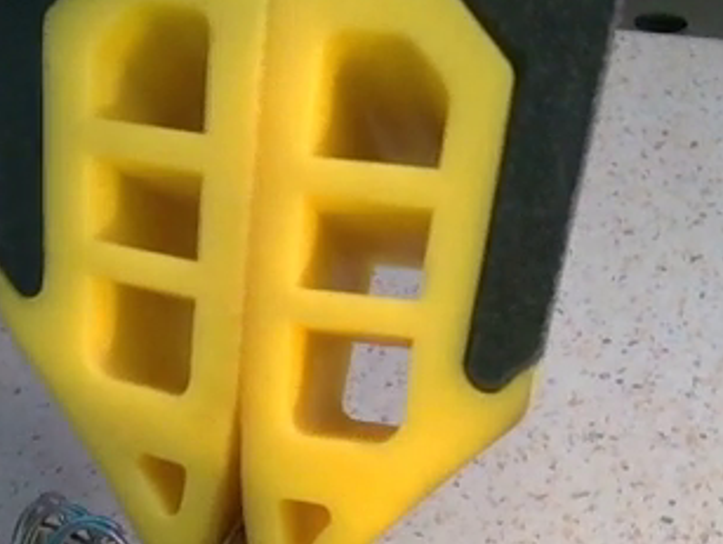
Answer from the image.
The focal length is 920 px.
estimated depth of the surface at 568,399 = 36.8 cm
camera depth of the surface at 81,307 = 8.1 cm
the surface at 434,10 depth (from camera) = 7.0 cm
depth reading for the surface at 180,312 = 9.1 cm
